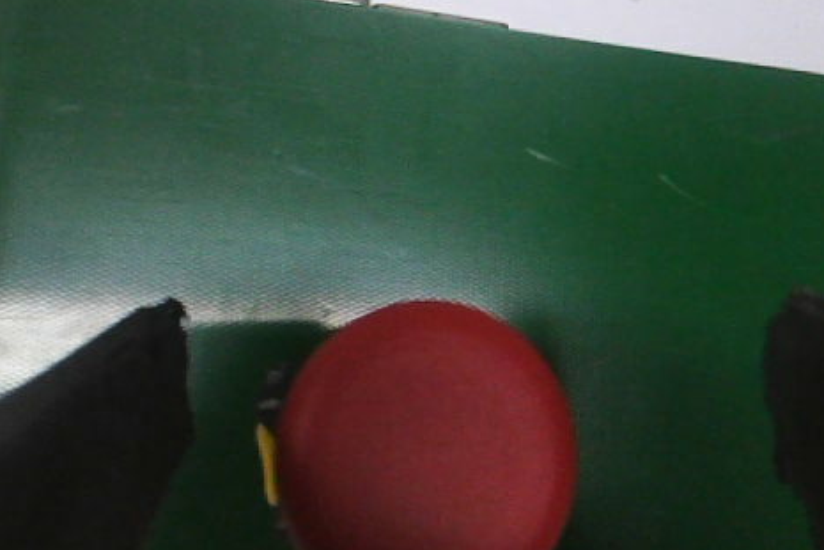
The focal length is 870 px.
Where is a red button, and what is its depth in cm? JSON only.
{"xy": [427, 460], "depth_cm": 11.8}
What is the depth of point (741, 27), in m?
0.30
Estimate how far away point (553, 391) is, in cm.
12.7
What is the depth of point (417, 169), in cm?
19.1
